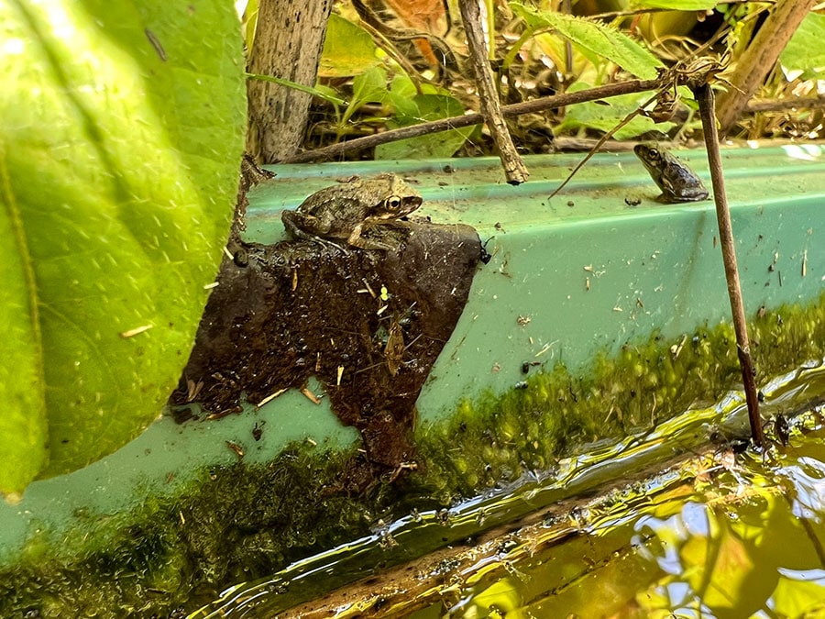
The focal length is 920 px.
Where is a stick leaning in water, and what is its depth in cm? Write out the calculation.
Location: (730, 257)
Opposite edges: (702, 83), (760, 444)
Size in the image = √((760 - 702)² + (444 - 83)²) = 366 px
Physical size ≈ 9.7 cm
Distance = focal length · physical size / size in the image = 920 · 9.7 / 366 = 24.4 cm
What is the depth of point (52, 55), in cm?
13.3
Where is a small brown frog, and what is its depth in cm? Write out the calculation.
Location: (352, 211)
Opposite edges: (286, 227), (418, 194)
Size in the image = √((418 - 286)² + (227 - 194)²) = 136 px
Physical size ≈ 3.1 cm
Distance = focal length · physical size / size in the image = 920 · 3.1 / 136 = 21.0 cm
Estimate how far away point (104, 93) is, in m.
0.135
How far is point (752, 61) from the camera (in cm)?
29.9
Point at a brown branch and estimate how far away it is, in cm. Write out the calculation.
Location: (476, 118)
Opposite edges: (283, 160), (657, 80)
Size in the image = √((657 - 283)² + (160 - 80)²) = 382 px
Physical size ≈ 10.3 cm
Distance = focal length · physical size / size in the image = 920 · 10.3 / 382 = 24.8 cm
